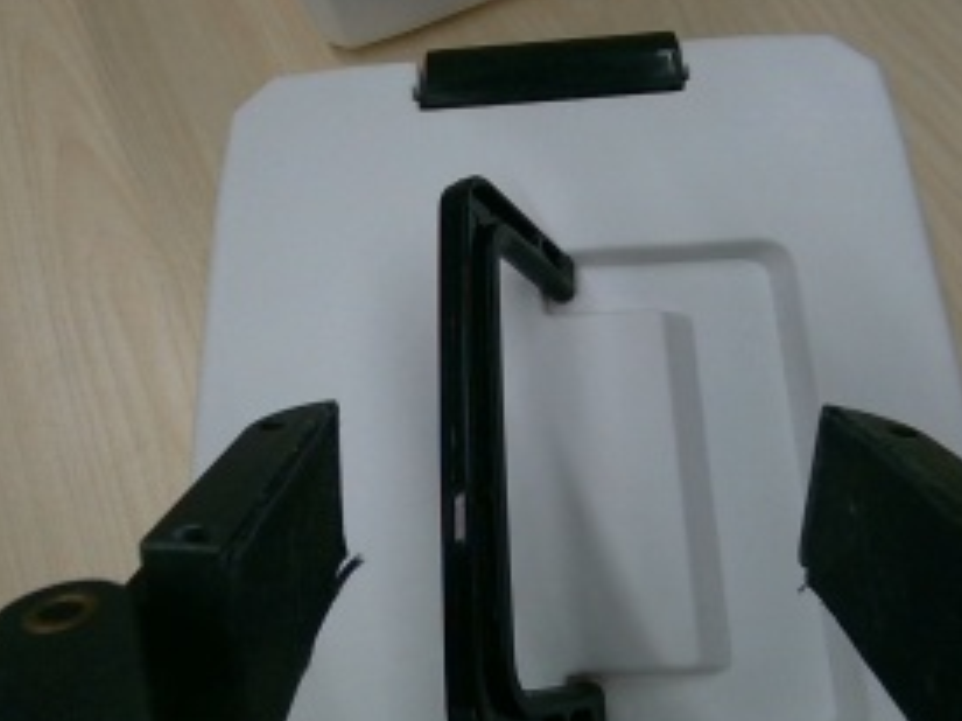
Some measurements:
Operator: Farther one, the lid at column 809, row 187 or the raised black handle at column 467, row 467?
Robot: the lid
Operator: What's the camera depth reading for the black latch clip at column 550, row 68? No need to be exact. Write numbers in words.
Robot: twenty centimetres
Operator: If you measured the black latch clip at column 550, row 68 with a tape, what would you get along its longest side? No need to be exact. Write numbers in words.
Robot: seven centimetres
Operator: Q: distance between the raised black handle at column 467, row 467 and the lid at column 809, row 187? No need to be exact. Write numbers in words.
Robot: twelve centimetres
